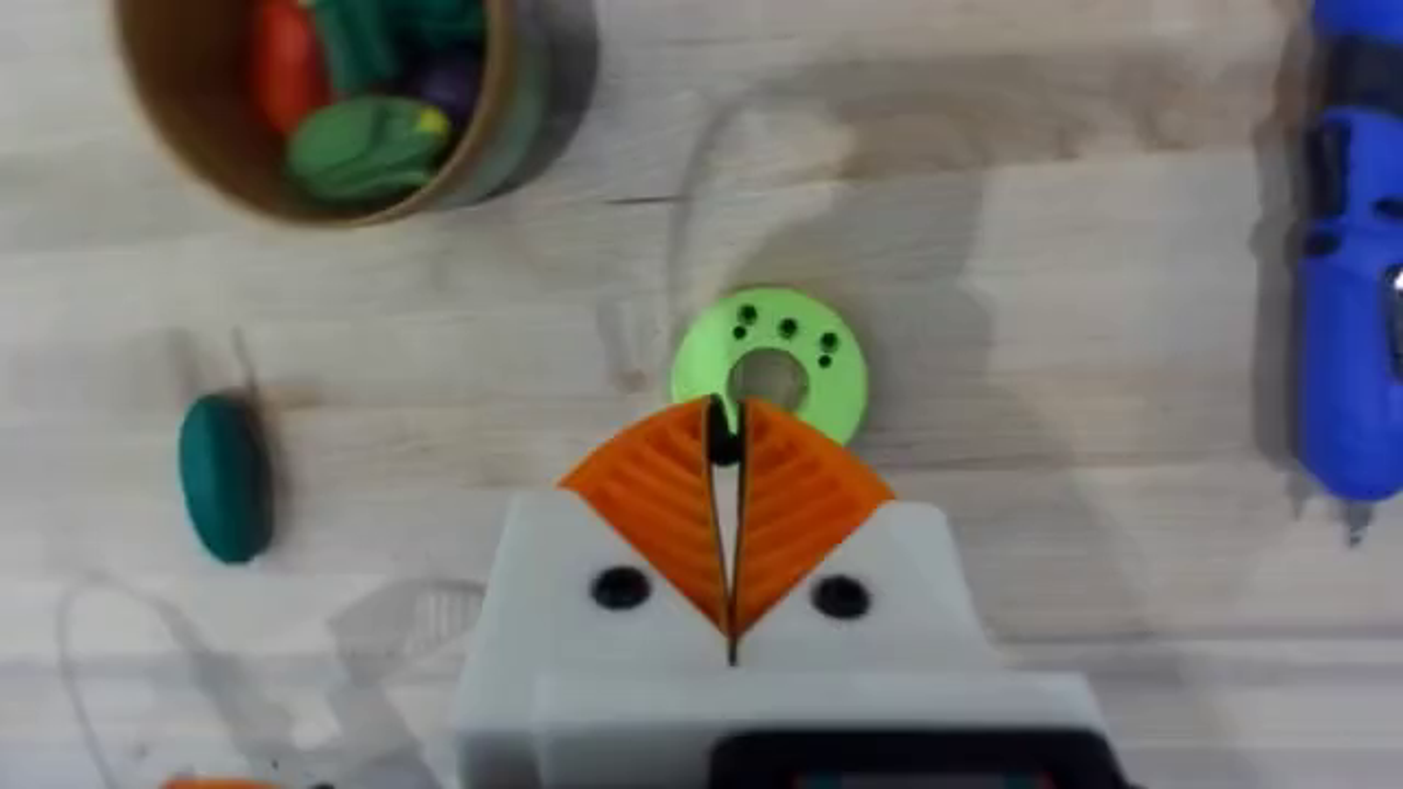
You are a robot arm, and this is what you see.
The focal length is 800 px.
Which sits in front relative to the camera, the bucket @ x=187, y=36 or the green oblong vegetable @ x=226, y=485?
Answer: The bucket is in front.
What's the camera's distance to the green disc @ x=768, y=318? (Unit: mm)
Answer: 353 mm from the camera.
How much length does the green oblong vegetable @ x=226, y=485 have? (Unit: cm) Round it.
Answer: 8 cm, roughly.
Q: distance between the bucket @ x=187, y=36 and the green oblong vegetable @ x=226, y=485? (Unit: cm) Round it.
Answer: Straight line: 21 cm.
